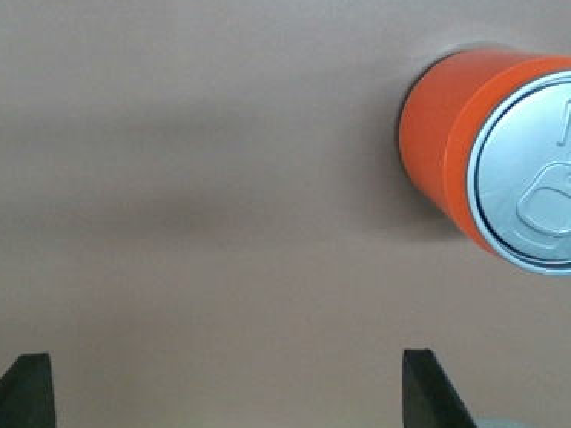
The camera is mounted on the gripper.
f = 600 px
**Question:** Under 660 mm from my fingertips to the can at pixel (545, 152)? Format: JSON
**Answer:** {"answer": true}

